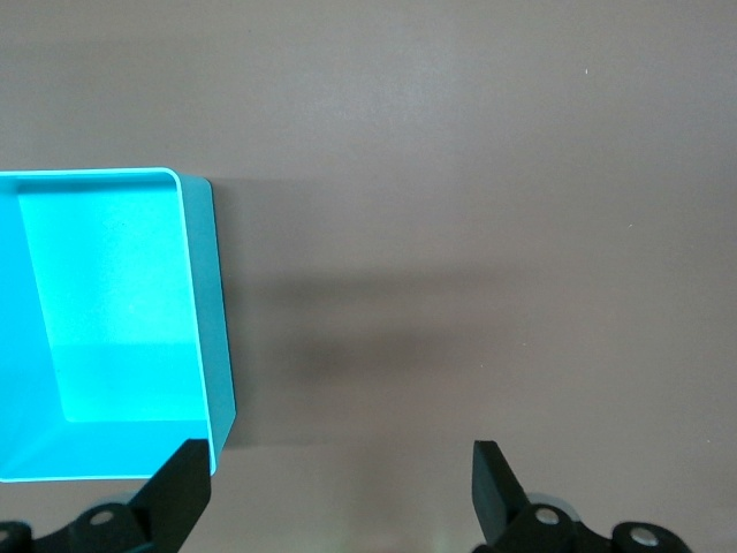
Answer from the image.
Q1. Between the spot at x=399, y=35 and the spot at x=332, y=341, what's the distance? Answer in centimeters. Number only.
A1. 34.8

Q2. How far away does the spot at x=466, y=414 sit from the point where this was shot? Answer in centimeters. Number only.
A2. 56.8

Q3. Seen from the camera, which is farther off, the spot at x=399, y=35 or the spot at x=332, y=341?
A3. spot at x=332, y=341

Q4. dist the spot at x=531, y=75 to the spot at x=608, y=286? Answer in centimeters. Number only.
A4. 25.6

